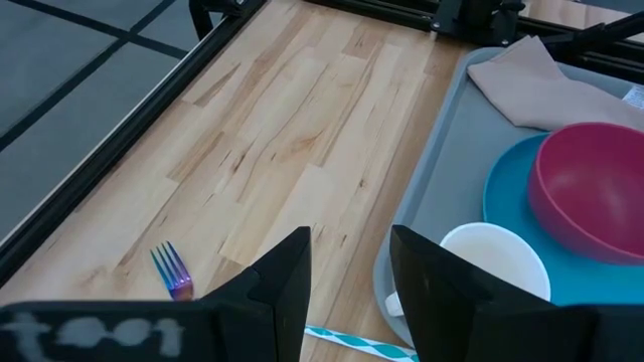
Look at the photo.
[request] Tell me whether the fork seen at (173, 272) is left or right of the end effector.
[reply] Left
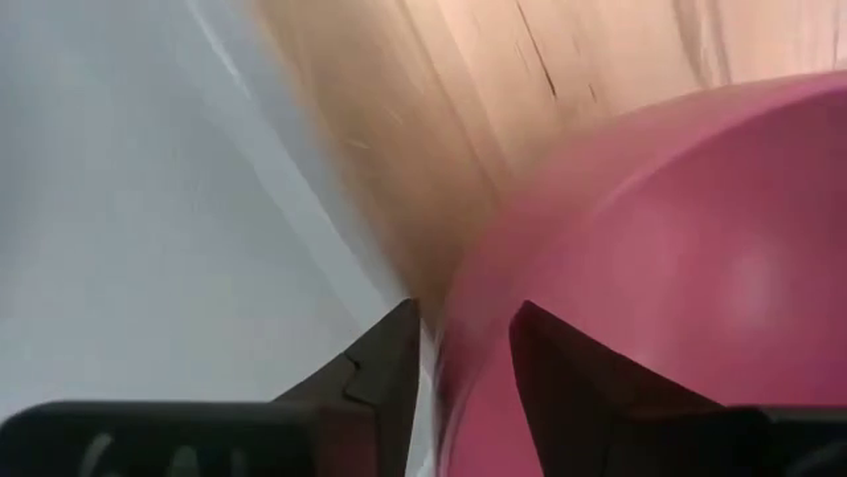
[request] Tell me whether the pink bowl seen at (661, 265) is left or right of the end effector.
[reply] Right
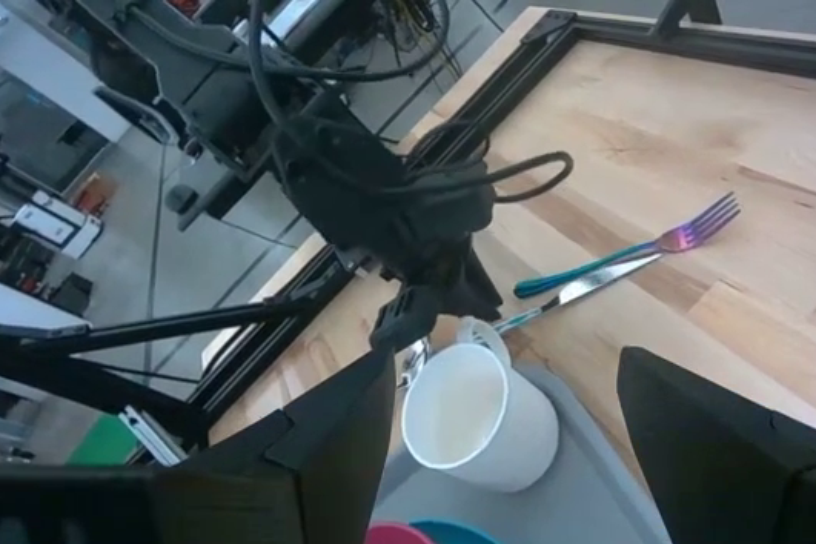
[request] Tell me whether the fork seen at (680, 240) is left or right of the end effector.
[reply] Right
